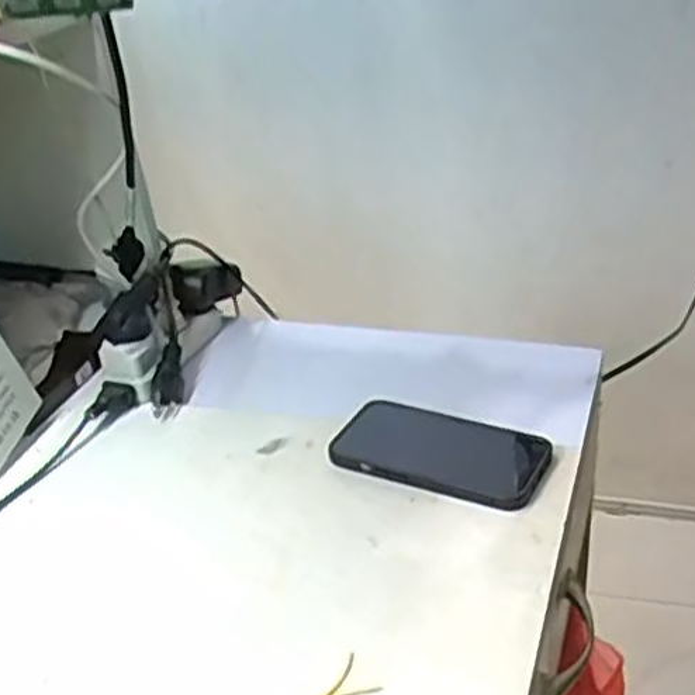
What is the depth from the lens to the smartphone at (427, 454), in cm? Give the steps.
Edges: (341, 429), (541, 478)
Actual span parallel to the image plane: about 14.8 cm
Apparent span = sqrt((541 - 341)^2 + (478 - 429)^2) = 206 px
Focal length: about 910 px
Depth = focal length * actual span / apparent span = 910 * 14.8 / 206 = 65.4 cm
